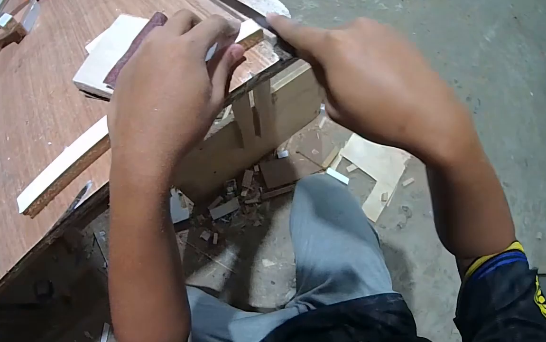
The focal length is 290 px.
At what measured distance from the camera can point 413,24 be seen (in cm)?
130.2

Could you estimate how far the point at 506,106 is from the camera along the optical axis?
1.146 meters

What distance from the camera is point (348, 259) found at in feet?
1.851

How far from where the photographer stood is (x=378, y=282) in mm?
548

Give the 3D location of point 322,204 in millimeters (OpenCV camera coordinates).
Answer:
(109, 74, 635)

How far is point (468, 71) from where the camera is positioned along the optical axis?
1.208m

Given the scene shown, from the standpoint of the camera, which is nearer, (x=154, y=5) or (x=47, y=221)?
(x=47, y=221)

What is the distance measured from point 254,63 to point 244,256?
2.558 ft

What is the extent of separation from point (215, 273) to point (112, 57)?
2.653 ft

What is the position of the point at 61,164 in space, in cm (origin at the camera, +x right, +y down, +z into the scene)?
(-18.0, -0.3, 20.2)

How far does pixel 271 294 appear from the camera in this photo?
2.891 ft

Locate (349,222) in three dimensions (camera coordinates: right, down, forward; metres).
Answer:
(0.166, 0.112, 0.614)

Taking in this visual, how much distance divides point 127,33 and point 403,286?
1033mm

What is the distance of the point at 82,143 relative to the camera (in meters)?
0.207

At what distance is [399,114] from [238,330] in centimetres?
57.1

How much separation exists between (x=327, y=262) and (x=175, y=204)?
556 mm

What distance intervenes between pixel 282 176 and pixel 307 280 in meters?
0.453

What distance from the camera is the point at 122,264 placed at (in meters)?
0.206

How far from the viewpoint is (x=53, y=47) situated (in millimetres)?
275
